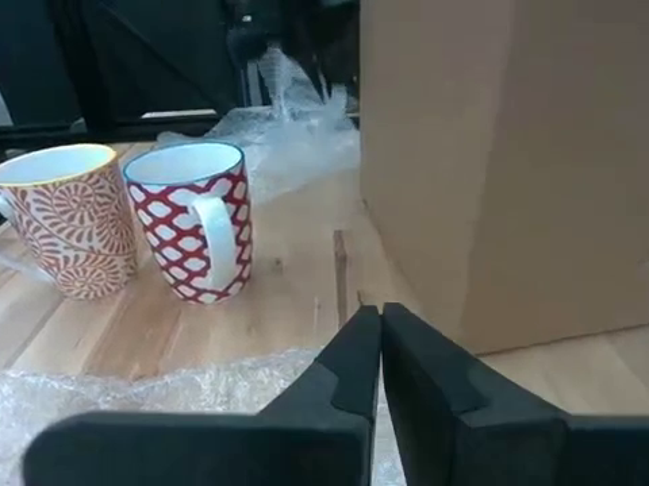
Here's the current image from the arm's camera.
Judging by the camera image, is 'the gripper is not to the right of the mug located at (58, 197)' false or true?
False.
Say the mug is blown leftward. Does it drift toward the edge or the middle of the image?
The edge.
